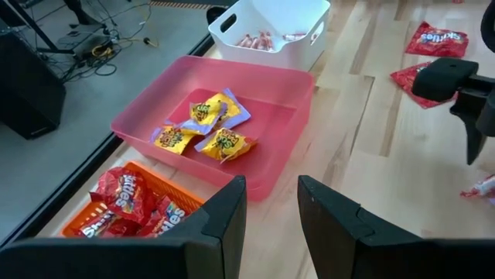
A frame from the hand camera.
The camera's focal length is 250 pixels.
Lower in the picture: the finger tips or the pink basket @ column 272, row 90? The finger tips.
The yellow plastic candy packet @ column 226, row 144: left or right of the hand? Left.
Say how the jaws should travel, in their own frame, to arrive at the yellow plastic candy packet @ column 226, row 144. Left 4.3cm; down 6.3cm; forward 21.9cm.
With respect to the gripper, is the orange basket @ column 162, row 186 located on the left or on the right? Left.
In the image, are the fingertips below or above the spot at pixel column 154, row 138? Below.
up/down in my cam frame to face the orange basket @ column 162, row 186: Down.
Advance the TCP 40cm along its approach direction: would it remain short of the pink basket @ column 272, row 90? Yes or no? No.
